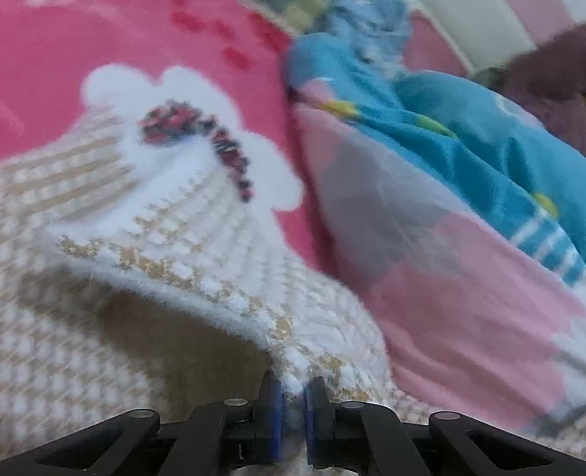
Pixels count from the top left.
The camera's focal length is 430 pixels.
[INFO] distance camera to the surface at (157, 17): 0.449 meters.
[INFO] distance camera to the surface at (474, 362): 0.300 meters.
[INFO] distance camera to the surface at (203, 119): 0.410 meters.
